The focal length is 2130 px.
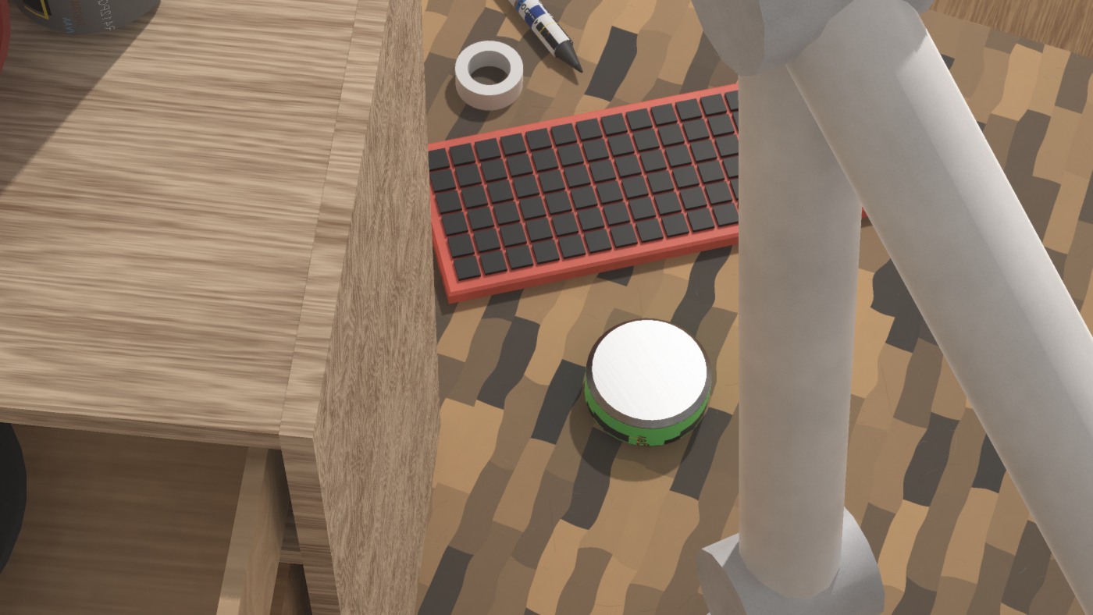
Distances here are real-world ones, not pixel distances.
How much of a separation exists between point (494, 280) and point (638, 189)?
128 mm

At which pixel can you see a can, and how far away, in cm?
[647,382], 143.0 cm

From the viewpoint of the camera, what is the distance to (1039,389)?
0.87 metres

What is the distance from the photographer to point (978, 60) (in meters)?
1.62

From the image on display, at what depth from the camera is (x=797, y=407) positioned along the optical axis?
105.6 cm

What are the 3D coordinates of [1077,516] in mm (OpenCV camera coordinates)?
(220, 86, 882)

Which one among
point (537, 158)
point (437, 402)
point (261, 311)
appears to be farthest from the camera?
point (537, 158)

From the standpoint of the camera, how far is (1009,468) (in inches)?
35.50

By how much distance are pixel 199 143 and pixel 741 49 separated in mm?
227

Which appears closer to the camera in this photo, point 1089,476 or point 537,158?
point 1089,476

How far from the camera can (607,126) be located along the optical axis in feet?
5.12

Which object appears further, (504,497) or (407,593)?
(504,497)

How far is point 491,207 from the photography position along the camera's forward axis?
60.01 inches

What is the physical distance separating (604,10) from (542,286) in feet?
0.83

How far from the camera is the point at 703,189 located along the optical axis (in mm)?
1536

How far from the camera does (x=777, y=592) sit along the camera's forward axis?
1.18m

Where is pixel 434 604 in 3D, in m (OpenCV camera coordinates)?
(-0.073, 0.192, 1.382)

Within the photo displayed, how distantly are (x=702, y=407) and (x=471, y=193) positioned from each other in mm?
237
